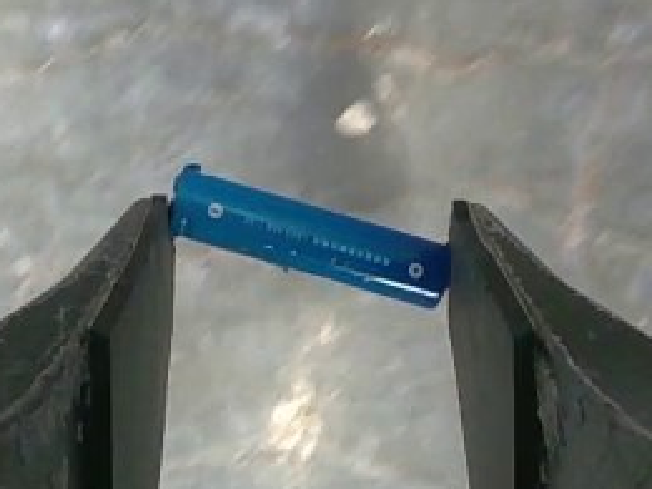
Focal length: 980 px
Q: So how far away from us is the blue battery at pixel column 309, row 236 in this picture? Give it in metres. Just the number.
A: 0.146
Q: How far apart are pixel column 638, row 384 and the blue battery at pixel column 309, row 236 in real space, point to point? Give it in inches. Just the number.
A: 2.7
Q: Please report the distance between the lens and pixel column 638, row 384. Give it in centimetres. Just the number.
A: 8.4
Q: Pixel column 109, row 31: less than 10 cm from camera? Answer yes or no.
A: No.
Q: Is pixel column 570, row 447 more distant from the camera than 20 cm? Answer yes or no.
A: No.
